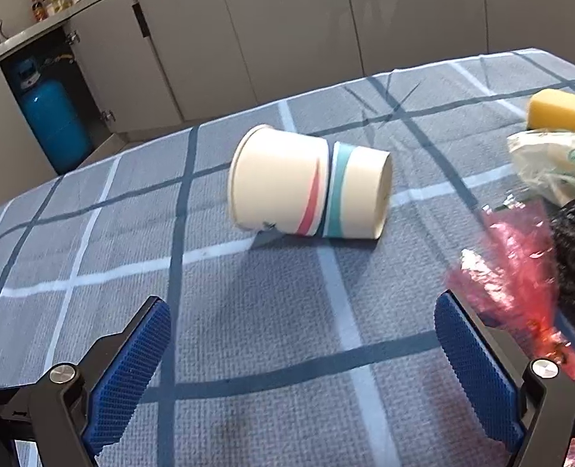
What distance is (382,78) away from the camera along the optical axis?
1.232 feet

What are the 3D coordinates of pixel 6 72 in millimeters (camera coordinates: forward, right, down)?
(1190, -1290, -683)

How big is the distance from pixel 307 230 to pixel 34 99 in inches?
68.00

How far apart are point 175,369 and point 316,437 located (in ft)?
0.294

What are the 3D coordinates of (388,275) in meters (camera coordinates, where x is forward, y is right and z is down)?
(0.202, 0.057, 0.024)

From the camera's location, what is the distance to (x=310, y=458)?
141 mm

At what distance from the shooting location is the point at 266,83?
1281mm

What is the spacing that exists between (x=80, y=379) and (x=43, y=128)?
178.2cm

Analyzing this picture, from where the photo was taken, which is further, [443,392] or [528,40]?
[528,40]

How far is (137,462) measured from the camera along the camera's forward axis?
0.503 feet

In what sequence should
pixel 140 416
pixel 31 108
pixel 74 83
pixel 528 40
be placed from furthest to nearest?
pixel 74 83 → pixel 31 108 → pixel 528 40 → pixel 140 416

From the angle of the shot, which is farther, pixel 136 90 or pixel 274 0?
pixel 136 90

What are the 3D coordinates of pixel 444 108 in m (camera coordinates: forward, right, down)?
(0.309, 0.147, -0.115)

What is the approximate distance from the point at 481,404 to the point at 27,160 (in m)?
1.656

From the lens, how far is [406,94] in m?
0.340

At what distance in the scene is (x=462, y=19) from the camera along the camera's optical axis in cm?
88.7

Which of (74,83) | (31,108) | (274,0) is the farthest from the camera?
(74,83)

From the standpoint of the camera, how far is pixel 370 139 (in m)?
0.296

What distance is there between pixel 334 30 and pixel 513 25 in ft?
1.920

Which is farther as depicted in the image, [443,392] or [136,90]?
[136,90]

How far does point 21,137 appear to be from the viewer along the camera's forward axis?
1.193 m

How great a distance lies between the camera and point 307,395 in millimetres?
164

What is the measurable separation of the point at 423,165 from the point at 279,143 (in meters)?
0.116
